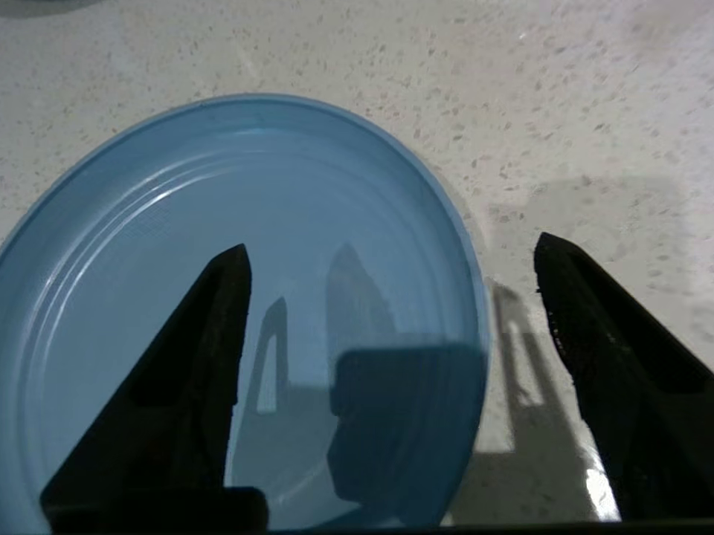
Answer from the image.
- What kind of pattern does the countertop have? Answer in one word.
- Speckled
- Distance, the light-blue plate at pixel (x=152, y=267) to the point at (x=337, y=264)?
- Approximately 81 millimetres
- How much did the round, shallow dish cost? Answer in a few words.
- Can't tell from the photo.
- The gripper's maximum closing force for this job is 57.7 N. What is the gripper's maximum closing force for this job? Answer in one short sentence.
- The maximum closing force is 57.7 N.
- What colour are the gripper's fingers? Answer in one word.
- Black
